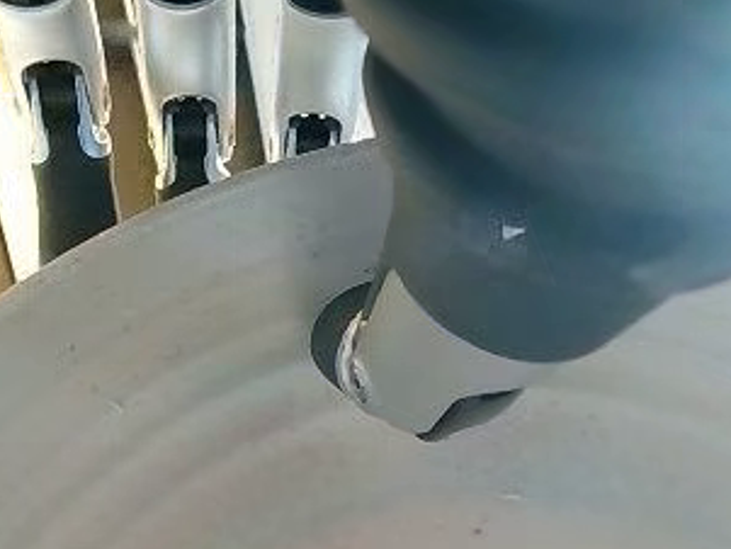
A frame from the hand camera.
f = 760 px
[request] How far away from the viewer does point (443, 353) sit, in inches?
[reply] 2.8 in
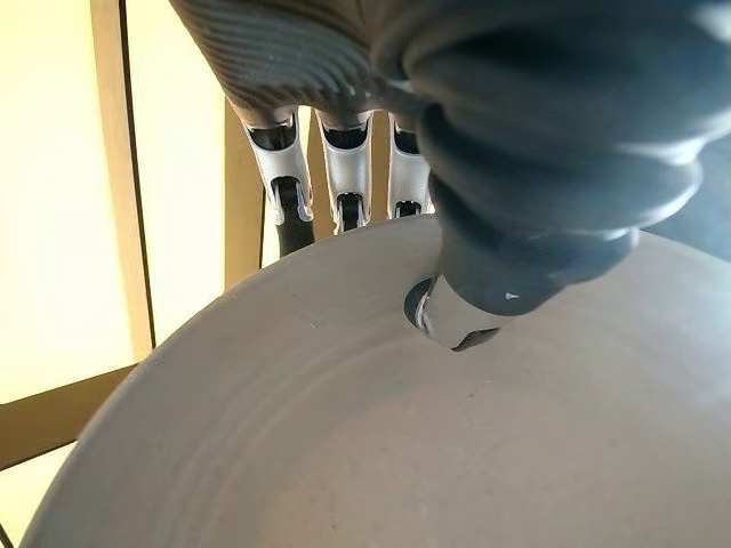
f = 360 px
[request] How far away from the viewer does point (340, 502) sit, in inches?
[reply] 3.9 in
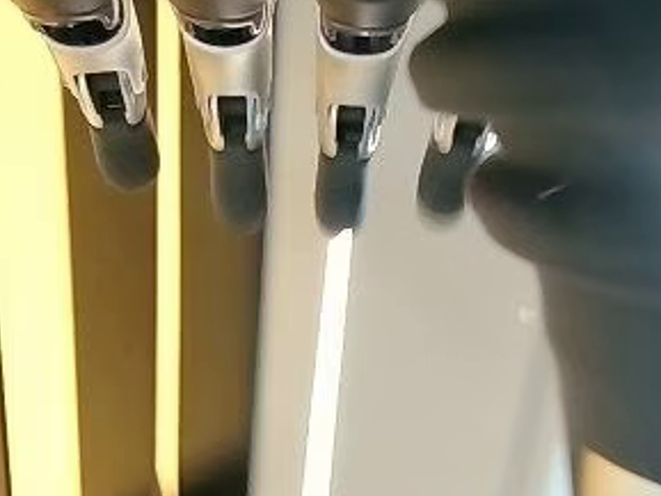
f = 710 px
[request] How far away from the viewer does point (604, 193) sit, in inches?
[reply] 2.6 in
